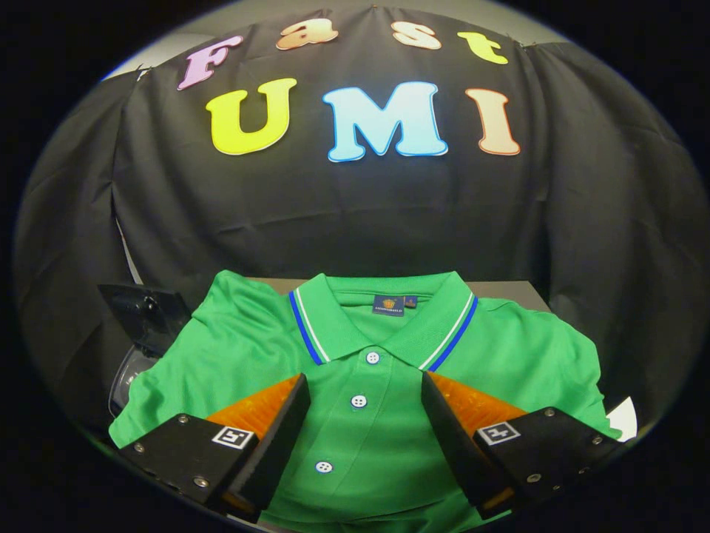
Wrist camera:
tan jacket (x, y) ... No tan jacket in this image.
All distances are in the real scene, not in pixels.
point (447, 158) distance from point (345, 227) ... 402 mm.
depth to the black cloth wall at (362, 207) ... 728 mm.
